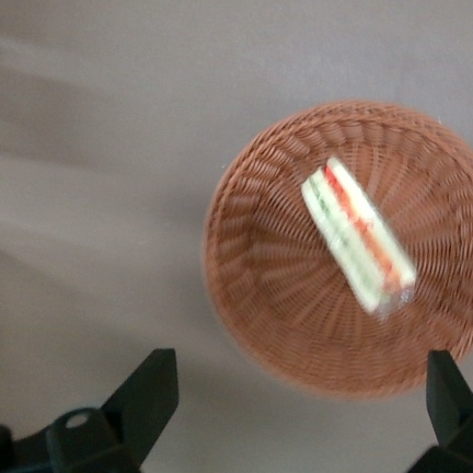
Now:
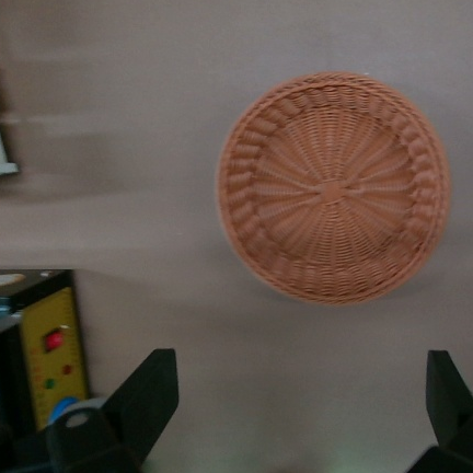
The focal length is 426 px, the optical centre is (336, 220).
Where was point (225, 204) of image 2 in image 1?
[215, 229]
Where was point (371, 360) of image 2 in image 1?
[334, 459]
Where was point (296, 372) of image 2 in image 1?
[237, 449]
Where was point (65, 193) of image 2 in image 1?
[4, 146]
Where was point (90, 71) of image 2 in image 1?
[86, 2]
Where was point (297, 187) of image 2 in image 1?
[311, 233]
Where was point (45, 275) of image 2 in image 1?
out of view
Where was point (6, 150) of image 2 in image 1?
out of view
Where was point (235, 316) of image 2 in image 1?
[183, 363]
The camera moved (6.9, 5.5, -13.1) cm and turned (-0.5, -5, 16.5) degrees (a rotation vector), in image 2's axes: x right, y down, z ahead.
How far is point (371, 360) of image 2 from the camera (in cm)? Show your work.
Same point in image 1: (334, 459)
Lens distortion: small
With the camera's turn undone = (334, 459) rotated by (0.5, 5, -16.5) degrees = (439, 442)
Disparity in y = 442 − 360 = 82 px
Pixels from centre = 442 − 220 = 222 px
Depth = (focal length × move down − pixels from centre × move ahead) ÷ disparity = (426 × 5.5 − 222 × (-13.1)) ÷ 82 = (2343 − (-2908.2)) ÷ 82 = 5251.2 ÷ 82 = 64.0 cm
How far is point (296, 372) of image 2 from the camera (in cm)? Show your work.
Same point in image 1: (237, 449)
Lens distortion: small
With the camera's turn undone = (237, 449) rotated by (0.5, 5, -16.5) degrees = (342, 455)
Disparity in y = 455 − 372 = 83 px
Pixels from centre = 455 − 220 = 235 px
Depth = (focal length × move down − pixels from centre × move ahead) ÷ disparity = (426 × 5.5 − 235 × (-13.1)) ÷ 83 = (2343 − (-3078.5)) ÷ 83 = 5421.5 ÷ 83 = 65.3 cm
